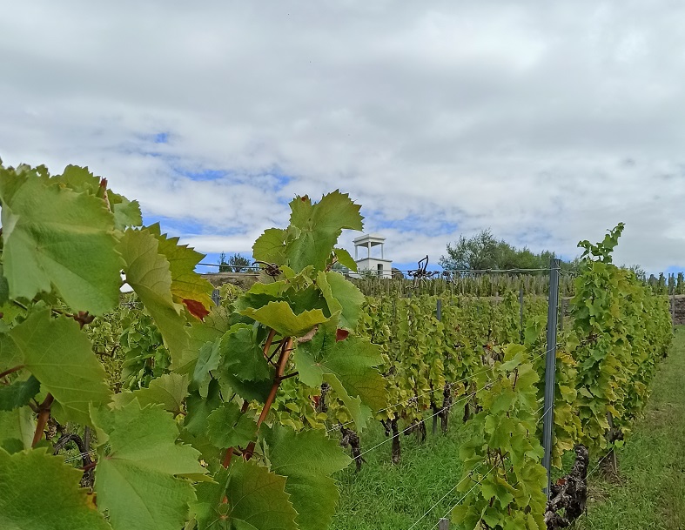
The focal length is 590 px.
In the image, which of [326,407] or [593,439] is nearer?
[593,439]

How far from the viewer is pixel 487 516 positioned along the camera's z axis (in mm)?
3189

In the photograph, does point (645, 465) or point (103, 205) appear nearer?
point (103, 205)

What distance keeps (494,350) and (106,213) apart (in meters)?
3.94

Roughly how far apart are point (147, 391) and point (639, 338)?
8406 mm

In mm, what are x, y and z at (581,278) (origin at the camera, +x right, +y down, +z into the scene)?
(2434, 142, 5953)

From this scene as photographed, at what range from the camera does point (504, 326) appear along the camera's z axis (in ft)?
38.3

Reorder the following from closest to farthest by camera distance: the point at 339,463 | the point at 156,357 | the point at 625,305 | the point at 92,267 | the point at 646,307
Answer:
the point at 92,267, the point at 339,463, the point at 156,357, the point at 625,305, the point at 646,307

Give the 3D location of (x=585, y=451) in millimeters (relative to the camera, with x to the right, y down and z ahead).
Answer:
(2147, 1647, 5176)

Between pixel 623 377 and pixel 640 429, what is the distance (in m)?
2.92

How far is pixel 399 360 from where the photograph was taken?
8547 mm

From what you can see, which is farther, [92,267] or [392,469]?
[392,469]

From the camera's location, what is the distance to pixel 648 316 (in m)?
11.0

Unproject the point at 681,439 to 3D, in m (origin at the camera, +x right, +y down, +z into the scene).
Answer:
(4.75, 2.45, 8.20)

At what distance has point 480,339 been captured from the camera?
34.1ft

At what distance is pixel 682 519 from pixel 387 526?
2.75m

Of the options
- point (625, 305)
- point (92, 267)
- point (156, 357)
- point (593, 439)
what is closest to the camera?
point (92, 267)

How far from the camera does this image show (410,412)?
7832 mm

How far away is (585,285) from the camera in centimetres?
594

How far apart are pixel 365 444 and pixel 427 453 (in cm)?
98

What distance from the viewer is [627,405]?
7734 millimetres

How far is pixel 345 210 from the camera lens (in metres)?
1.22

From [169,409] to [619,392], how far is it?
6.72 metres
